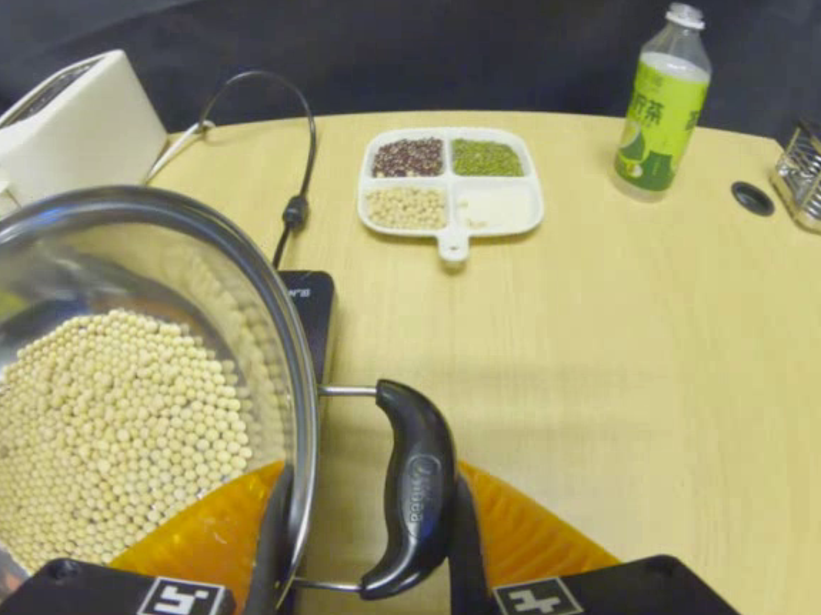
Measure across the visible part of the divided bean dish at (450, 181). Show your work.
Physical size ~ 16.3 cm
Opposite edges: (357, 195), (543, 195)
Size in pixels = 543 - 357 = 186 px
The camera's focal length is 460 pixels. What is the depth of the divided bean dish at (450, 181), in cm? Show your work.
Distance = focal length * physical size / size in pixels = 460 * 16.3 / 186 = 40.3 cm
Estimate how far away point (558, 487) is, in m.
0.232
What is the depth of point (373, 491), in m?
0.244
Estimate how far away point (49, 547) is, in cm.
15.4
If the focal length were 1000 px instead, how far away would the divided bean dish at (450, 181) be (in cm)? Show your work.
Distance = focal length * physical size / size in pixels = 1000 * 16.3 / 186 = 87.6 cm
